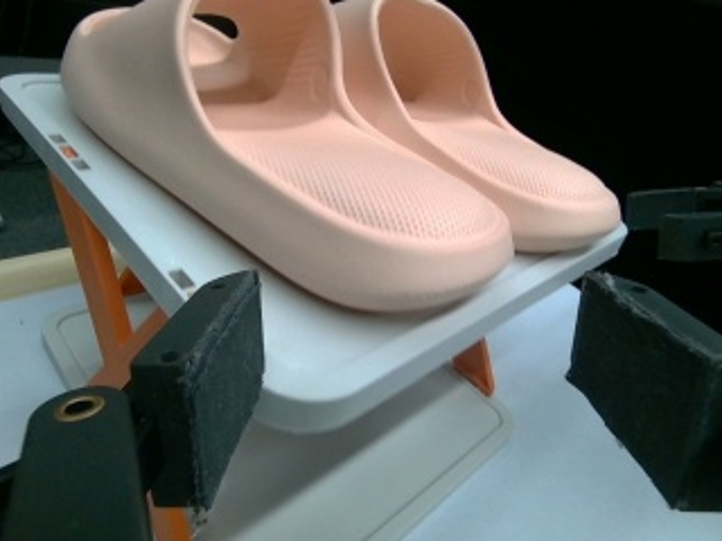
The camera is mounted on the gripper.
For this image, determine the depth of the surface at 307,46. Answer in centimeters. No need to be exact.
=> approximately 24cm
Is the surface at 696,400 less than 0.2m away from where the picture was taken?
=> yep
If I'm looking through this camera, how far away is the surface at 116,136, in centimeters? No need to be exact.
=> approximately 20cm
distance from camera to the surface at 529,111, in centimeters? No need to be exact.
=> approximately 131cm
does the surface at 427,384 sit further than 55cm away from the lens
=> nope
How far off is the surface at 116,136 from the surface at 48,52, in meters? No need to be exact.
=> approximately 2.04m
